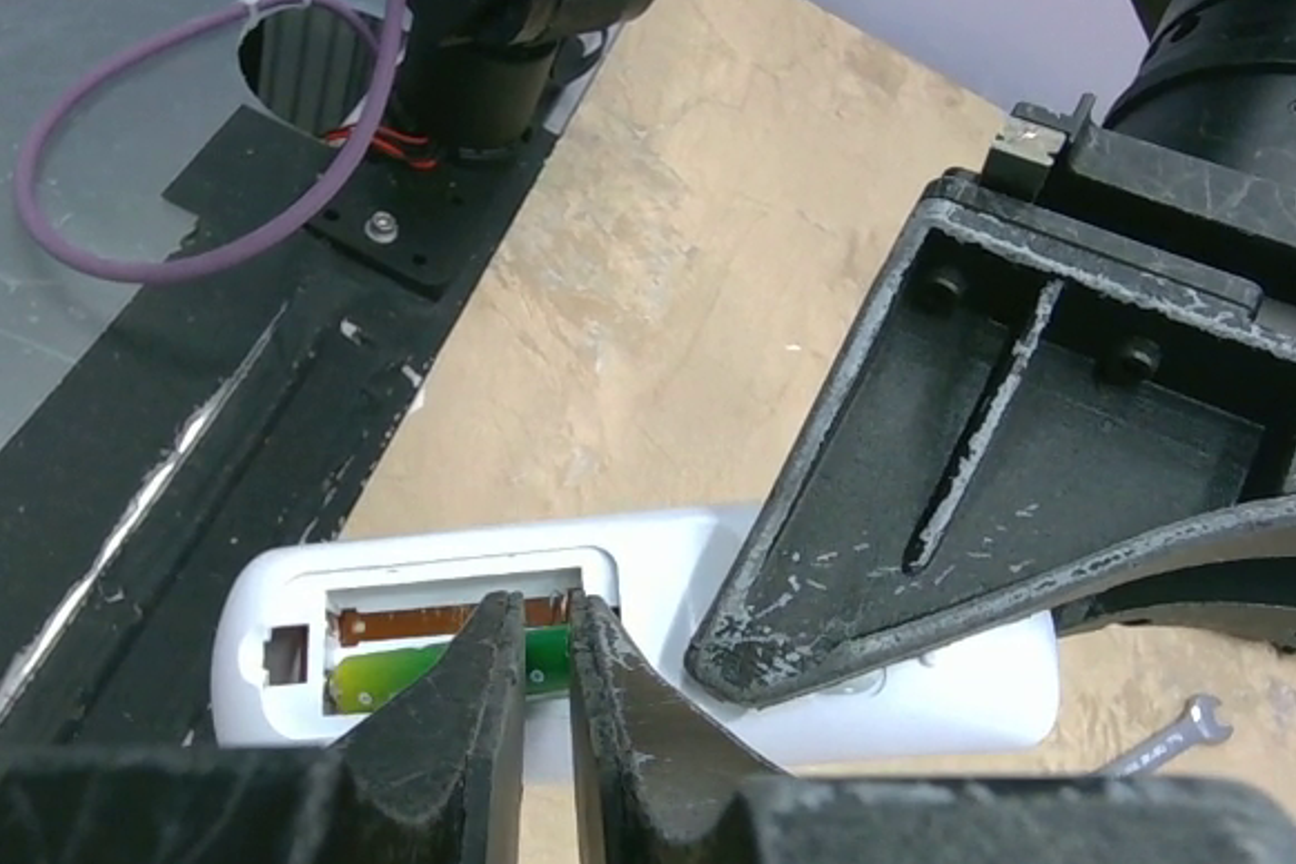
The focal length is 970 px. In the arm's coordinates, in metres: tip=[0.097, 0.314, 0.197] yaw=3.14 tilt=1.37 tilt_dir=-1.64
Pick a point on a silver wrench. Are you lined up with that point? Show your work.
Silver wrench: at (1194, 729)
Going straight down, the gripper lands at: (365, 827)
Gap right in the picture ≈ 0.352 m
Gap up in the picture ≈ 0.057 m
Picture right, in the arm's axes = (cos(yaw), sin(yaw)) = (cos(3.14), sin(3.14)) = (-1.000, 0.002)
Picture up, in the arm's axes = (-sin(yaw), cos(yaw)) = (-0.002, -1.000)
Move = gap right * picture right + gap up * picture up = 0.352 * (-1.000, 0.002) + 0.057 * (-0.002, -1.000) = (-0.352, -0.056) m
Goal = tip + move = (0.097, 0.314) + (-0.352, -0.056) = (-0.255, 0.258) m
Distance to move = sqrt((-0.352)^2 + (-0.056)^2) = 0.356 m
Lined up (within 0.02 m)? 0.356 >= 0.02, so no
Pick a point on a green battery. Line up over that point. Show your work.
Green battery: at (368, 678)
Going straight down, the gripper lands at: (365, 827)
Gap right in the picture ≈ -0.023 m
Gap up in the picture ≈ -0.005 m (measured in the arm's xy plane; from this camera angle, the point appears above the landing spot)
Picture right, in the arm's axes = (cos(yaw), sin(yaw)) = (cos(3.14), sin(3.14)) = (-1.000, 0.002)
Picture up, in the arm's axes = (-sin(yaw), cos(yaw)) = (-0.002, -1.000)
Move = gap right * picture right + gap up * picture up = -0.023 * (-1.000, 0.002) + (-0.005) * (-0.002, -1.000) = (0.023, 0.005) m
Goal = tip + move = (0.097, 0.314) + (0.023, 0.005) = (0.120, 0.319) m
Distance to move = sqrt(0.023^2 + 0.005^2) = 0.024 m
Already lined up (within 0.02 m)? 0.024 >= 0.02, so no
